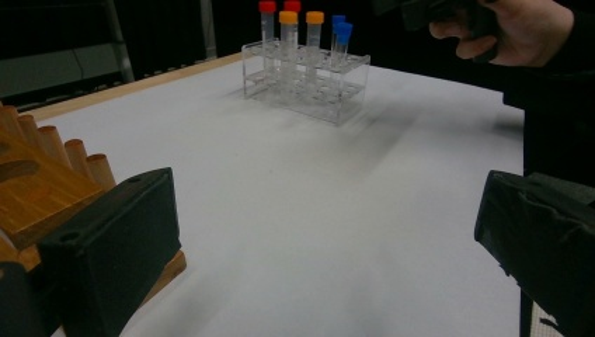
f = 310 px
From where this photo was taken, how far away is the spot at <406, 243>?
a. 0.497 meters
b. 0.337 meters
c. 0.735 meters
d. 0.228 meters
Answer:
d. 0.228 meters
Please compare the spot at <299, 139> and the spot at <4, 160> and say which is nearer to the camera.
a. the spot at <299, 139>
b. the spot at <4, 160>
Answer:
b. the spot at <4, 160>
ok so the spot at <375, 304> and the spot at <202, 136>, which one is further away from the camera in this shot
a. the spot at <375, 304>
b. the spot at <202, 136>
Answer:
b. the spot at <202, 136>
